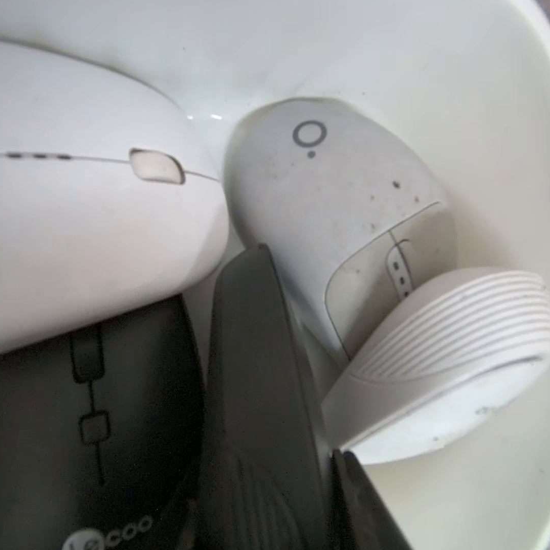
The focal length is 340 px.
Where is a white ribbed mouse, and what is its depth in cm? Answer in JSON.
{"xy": [445, 351], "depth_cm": 8.7}
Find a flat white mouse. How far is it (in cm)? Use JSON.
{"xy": [4, 196], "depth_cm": 6.3}
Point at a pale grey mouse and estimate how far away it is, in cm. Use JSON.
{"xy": [322, 185], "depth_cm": 10.4}
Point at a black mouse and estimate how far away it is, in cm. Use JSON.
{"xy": [88, 435], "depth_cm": 8.6}
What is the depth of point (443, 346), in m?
0.088
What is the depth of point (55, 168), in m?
0.068
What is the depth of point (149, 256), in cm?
8.2
